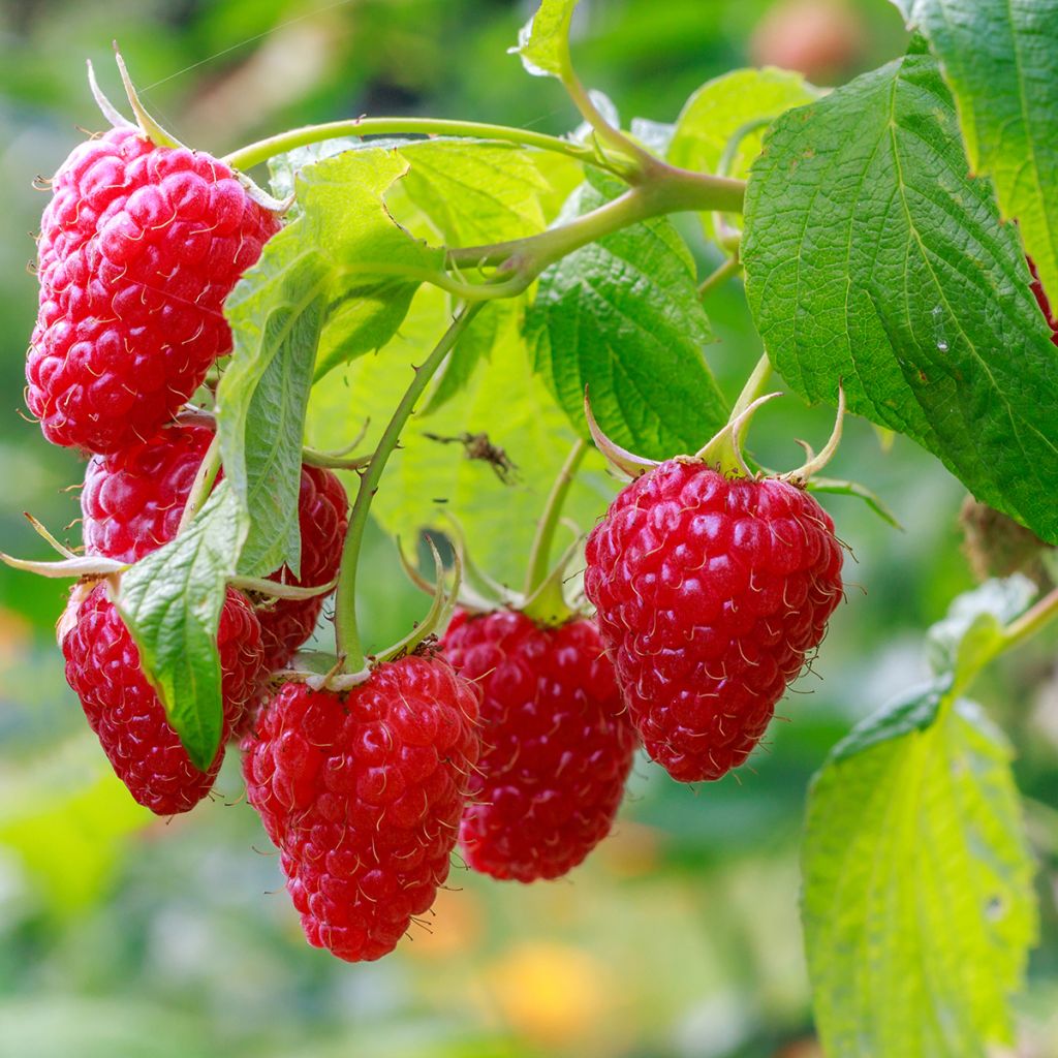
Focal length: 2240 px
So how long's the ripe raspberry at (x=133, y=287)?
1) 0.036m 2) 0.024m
2)
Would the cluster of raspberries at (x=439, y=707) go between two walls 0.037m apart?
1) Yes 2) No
2)
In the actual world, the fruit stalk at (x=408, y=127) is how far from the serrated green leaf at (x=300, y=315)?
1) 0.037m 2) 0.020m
2)
